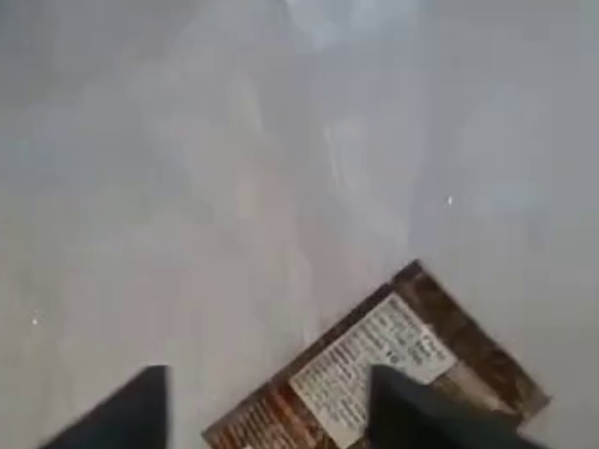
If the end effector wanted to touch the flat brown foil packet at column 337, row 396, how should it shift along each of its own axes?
right 4.2 centimeters, then down 8.1 centimeters, then forward 13.0 centimeters
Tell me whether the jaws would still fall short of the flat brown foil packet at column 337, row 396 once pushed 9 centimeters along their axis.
yes
